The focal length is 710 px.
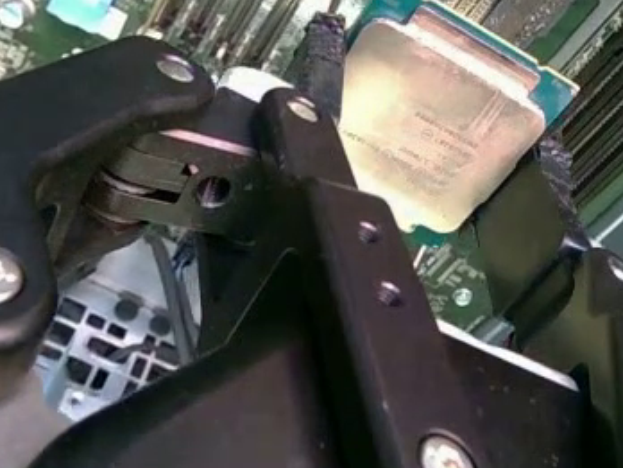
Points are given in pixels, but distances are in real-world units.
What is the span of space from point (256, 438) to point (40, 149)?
0.130 ft

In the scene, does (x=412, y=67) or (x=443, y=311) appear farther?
(x=443, y=311)

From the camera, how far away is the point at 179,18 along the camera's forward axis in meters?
0.222

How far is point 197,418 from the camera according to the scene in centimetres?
6.4

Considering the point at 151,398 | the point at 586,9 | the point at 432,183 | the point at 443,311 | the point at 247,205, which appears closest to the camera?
the point at 151,398

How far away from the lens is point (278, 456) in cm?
6.5

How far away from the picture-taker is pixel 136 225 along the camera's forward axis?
0.104 m

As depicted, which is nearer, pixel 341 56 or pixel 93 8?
pixel 341 56

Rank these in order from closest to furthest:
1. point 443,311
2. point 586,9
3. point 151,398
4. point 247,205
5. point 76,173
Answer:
point 151,398 → point 76,173 → point 247,205 → point 586,9 → point 443,311

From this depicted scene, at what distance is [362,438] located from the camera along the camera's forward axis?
2.54 inches

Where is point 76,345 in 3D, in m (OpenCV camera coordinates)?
(-0.099, 0.046, 0.313)

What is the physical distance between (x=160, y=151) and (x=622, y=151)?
18.6 centimetres

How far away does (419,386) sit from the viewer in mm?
69

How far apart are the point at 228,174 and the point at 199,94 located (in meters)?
0.012

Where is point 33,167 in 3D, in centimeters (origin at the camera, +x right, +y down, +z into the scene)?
(-2.9, -0.7, 7.7)

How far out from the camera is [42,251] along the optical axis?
0.070m

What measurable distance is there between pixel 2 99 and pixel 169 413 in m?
0.043

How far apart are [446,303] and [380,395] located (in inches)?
9.25

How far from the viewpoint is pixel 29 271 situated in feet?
0.218

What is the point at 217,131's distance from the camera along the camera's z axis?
10.5cm

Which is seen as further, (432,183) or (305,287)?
(432,183)

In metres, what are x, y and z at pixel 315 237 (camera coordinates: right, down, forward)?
(0.001, 0.000, 0.083)

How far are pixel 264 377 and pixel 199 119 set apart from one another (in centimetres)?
4.8
